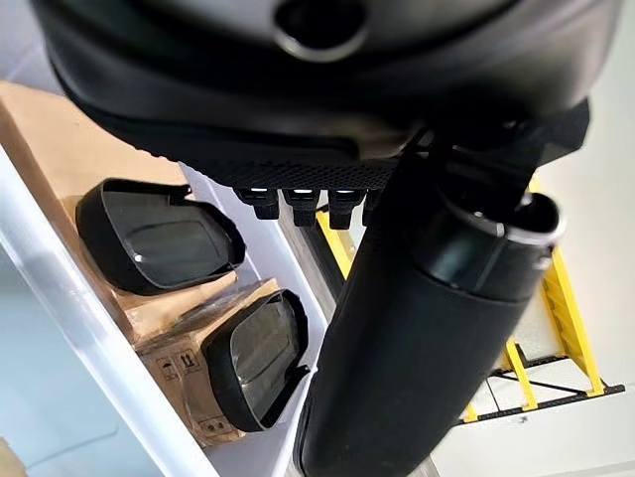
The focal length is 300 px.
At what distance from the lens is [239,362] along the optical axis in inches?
14.44

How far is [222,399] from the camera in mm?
367

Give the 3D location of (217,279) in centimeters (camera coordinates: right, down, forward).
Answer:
(-18.4, 4.7, 48.3)

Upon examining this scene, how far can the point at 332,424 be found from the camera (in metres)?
0.09

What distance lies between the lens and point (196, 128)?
60mm

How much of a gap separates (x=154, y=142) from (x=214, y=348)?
347 mm

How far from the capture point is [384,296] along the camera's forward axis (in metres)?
0.07

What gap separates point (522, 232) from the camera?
0.06 meters

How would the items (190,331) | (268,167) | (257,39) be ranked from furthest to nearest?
1. (190,331)
2. (268,167)
3. (257,39)

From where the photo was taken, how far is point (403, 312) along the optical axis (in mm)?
70

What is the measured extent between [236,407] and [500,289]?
38.3cm

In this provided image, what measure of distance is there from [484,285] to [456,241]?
0.01 m

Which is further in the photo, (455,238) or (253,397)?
(253,397)

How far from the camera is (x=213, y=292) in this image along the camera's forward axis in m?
0.48

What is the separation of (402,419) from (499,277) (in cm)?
4.6

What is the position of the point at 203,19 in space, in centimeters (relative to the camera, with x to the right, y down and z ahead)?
(-1.8, -3.2, 4.1)

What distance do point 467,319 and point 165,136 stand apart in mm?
76

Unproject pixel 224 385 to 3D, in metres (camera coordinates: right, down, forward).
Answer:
(-0.129, 0.162, 0.363)

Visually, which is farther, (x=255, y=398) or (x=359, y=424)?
(x=255, y=398)

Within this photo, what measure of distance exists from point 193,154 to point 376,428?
8.5cm

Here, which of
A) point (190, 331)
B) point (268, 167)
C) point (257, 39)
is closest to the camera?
point (257, 39)

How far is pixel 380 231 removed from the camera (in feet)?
0.25

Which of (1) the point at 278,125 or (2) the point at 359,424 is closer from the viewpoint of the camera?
(1) the point at 278,125
